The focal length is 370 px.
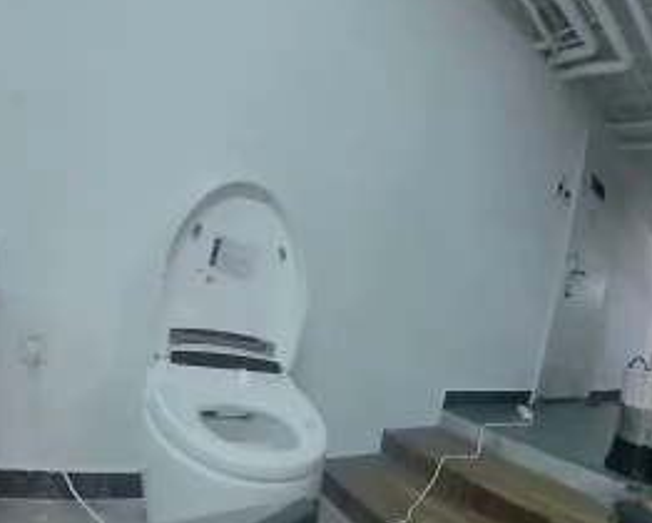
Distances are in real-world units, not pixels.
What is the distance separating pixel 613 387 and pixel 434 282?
296.7 cm

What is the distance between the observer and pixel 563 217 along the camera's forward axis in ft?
7.167

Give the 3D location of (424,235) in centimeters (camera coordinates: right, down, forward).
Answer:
(40.6, -11.8, 157.7)

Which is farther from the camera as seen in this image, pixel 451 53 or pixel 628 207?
pixel 628 207

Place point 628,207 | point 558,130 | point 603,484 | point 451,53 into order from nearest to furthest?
point 603,484 → point 451,53 → point 558,130 → point 628,207

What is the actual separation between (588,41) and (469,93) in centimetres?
91.3

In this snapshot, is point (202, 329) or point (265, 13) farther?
point (265, 13)

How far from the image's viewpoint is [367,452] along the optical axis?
1.468m

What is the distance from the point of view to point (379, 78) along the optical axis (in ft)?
4.680

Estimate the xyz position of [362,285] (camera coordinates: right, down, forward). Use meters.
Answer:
(0.132, 0.087, 1.435)

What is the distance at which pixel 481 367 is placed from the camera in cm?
182.8

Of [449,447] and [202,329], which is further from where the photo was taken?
[449,447]

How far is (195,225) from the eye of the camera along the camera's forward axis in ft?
3.576

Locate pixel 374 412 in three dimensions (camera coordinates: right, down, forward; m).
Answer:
(0.176, 0.620, 1.485)

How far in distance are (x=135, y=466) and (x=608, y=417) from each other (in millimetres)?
2598

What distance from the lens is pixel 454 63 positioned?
1613 millimetres

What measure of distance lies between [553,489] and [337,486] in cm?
78.3

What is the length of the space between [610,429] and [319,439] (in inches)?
74.03

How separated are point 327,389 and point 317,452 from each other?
2.277 ft

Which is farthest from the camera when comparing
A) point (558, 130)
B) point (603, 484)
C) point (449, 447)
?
point (558, 130)

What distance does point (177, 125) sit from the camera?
1112 mm

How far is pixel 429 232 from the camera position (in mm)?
1595

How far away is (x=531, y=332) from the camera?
81.06 inches
